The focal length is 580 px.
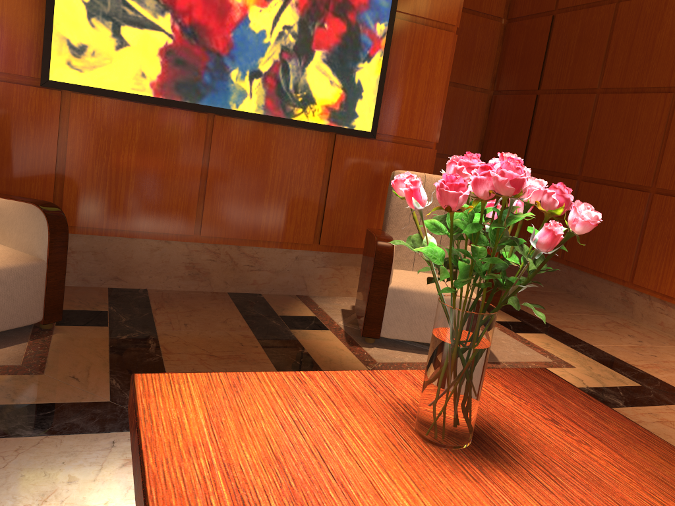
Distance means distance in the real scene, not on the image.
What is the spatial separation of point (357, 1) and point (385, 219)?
137cm

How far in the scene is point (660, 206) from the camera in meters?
4.63

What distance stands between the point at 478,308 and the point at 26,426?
161 centimetres

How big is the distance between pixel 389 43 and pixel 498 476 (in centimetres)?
315

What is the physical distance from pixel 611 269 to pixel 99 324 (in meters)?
4.12

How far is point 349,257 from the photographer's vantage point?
410cm

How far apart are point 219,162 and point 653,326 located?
143 inches

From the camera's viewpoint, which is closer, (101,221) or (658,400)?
(658,400)

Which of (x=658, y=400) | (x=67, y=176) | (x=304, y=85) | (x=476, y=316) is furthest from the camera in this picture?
(x=304, y=85)

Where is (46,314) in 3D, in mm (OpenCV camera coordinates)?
(-1359, 397, 2728)

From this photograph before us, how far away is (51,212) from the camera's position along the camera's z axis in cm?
270

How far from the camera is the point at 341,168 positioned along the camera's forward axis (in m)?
3.90

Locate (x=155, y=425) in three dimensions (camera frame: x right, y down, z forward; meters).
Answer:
(-0.34, 0.37, 1.09)

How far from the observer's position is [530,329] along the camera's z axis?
13.4ft

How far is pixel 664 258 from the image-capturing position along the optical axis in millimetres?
4562

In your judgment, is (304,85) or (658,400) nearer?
(658,400)

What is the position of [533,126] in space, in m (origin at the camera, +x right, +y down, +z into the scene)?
(2.04, -1.07, 6.07)

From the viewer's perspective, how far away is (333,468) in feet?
3.40

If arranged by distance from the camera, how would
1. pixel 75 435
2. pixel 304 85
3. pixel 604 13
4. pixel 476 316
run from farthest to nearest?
1. pixel 604 13
2. pixel 304 85
3. pixel 75 435
4. pixel 476 316

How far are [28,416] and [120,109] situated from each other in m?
1.88

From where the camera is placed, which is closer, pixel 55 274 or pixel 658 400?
pixel 55 274

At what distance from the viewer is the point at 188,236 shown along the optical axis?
365cm

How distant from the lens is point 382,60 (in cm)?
378
